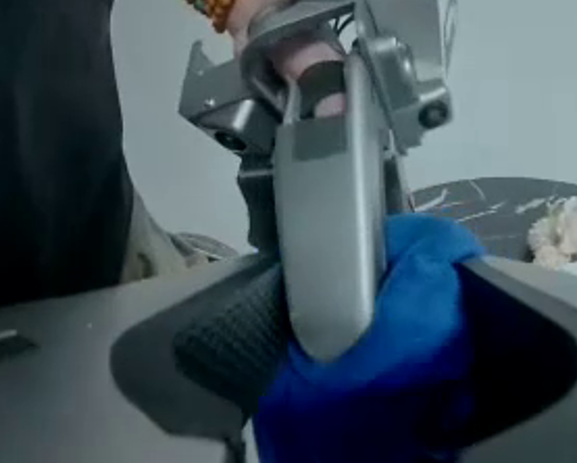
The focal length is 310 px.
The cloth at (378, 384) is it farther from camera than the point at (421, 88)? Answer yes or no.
no
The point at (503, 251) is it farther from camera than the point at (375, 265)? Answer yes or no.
yes
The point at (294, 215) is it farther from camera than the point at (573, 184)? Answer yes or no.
no
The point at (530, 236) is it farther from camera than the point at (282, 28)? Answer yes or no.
yes
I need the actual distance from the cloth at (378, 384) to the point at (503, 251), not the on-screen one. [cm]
37.1 centimetres
